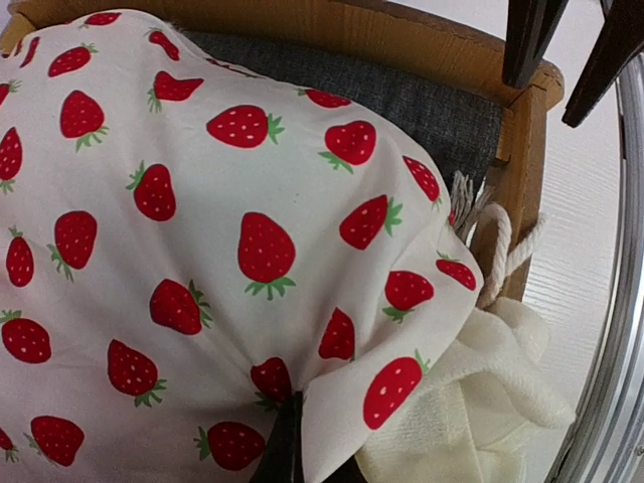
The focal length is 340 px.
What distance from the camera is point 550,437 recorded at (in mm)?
203

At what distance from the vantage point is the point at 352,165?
0.095 meters

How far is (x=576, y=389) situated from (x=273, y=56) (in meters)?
0.328

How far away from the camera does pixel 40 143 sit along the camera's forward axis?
3.37 inches

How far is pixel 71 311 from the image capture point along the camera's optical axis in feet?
0.302

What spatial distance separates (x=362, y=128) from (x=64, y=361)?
126 mm

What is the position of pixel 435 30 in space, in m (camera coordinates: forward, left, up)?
(0.129, -0.056, 0.093)

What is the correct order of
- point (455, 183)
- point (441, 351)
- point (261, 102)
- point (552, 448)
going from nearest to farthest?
point (441, 351) < point (261, 102) < point (455, 183) < point (552, 448)

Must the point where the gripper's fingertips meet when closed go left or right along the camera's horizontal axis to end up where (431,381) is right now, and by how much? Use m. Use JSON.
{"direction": "right", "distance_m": 0.030}

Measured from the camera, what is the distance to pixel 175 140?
0.299 feet

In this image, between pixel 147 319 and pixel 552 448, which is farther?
pixel 552 448

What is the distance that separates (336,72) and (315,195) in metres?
0.094

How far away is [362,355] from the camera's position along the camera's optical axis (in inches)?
2.91

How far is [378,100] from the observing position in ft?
0.500

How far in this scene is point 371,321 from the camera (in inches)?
3.15

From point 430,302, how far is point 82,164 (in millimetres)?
110

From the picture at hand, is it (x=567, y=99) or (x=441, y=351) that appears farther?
(x=567, y=99)

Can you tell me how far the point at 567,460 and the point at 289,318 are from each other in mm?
307

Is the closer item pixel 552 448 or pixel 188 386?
pixel 188 386

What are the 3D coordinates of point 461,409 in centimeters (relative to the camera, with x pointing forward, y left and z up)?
(8.7, -4.5, -5.2)

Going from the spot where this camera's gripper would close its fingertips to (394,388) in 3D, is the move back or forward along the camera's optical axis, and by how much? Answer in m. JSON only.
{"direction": "back", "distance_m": 0.026}

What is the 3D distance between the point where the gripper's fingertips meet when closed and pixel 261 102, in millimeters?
94

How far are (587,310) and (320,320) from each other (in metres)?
0.258

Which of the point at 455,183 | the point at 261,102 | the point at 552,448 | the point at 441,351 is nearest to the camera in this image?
the point at 441,351

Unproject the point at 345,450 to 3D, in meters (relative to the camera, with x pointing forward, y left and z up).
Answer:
(0.064, -0.007, -0.047)

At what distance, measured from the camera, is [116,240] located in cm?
9.2

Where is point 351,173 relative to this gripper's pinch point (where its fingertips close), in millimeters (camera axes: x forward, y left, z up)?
(1, -11, 70)
